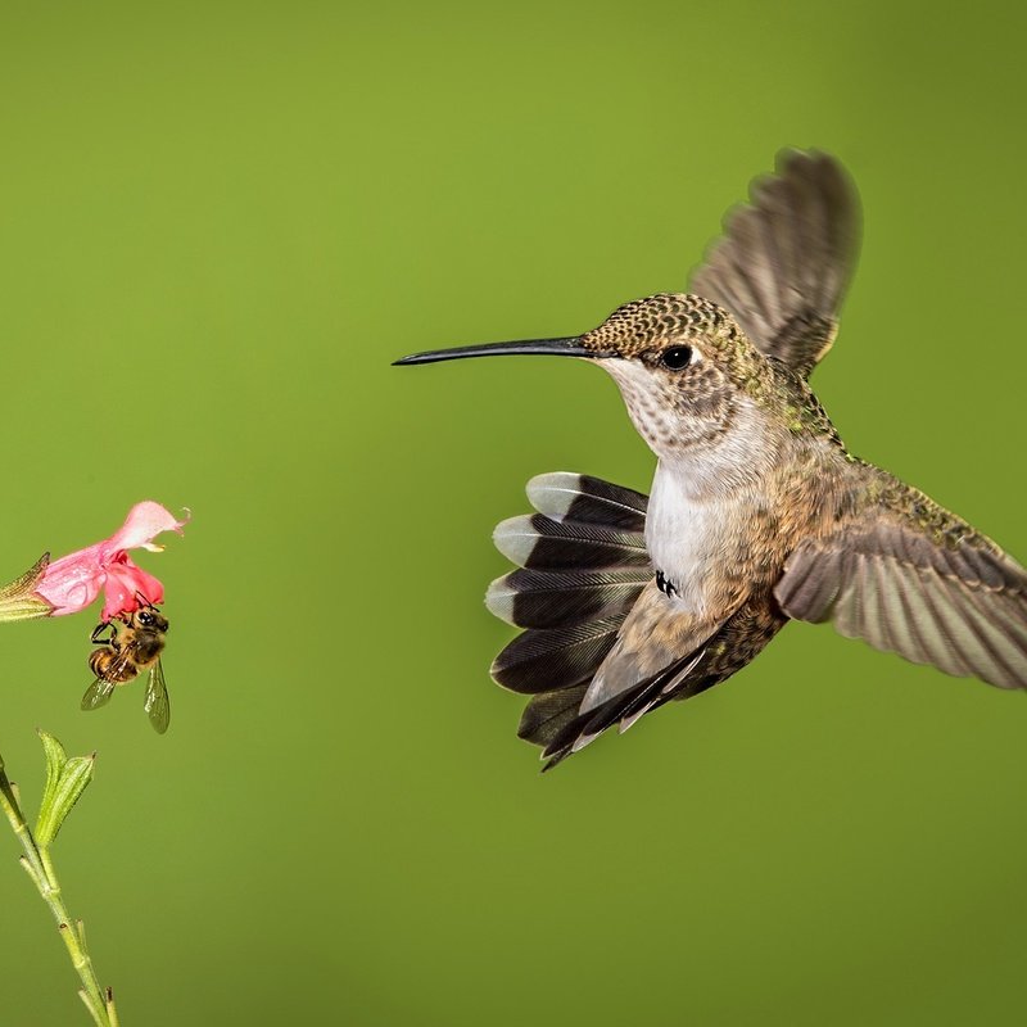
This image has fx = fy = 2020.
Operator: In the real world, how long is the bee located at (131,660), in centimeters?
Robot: 1.3
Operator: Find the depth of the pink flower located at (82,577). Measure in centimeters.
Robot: 18.2
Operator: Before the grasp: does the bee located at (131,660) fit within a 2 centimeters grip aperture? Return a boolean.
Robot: true
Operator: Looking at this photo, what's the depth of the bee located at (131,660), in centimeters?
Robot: 20.3
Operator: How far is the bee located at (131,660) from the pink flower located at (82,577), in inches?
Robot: 0.9
